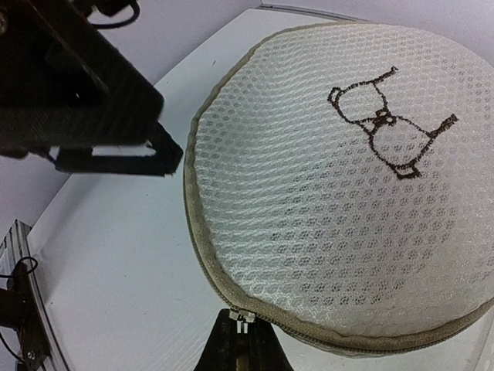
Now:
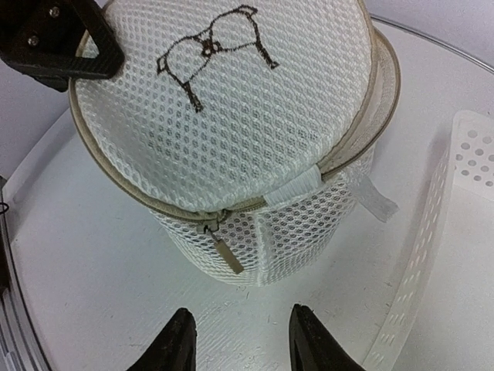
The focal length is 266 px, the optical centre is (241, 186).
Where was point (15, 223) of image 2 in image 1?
[48, 283]
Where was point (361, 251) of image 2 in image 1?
hidden
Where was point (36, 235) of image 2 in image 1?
[76, 301]
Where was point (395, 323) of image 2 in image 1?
out of view
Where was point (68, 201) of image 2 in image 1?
[110, 268]
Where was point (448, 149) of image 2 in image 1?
out of view
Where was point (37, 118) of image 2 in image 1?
hidden
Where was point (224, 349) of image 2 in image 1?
out of view
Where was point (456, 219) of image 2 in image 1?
out of view
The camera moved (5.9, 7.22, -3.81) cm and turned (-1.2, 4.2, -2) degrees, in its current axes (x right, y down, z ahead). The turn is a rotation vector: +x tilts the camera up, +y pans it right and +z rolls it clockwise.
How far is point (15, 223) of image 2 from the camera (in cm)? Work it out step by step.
Same point in image 1: (48, 283)
Lens distortion: too large to triangulate
Depth ~ 35.7 cm
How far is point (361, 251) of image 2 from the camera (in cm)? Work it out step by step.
Same point in image 1: hidden, so can't triangulate
Depth ~ 20.7 cm
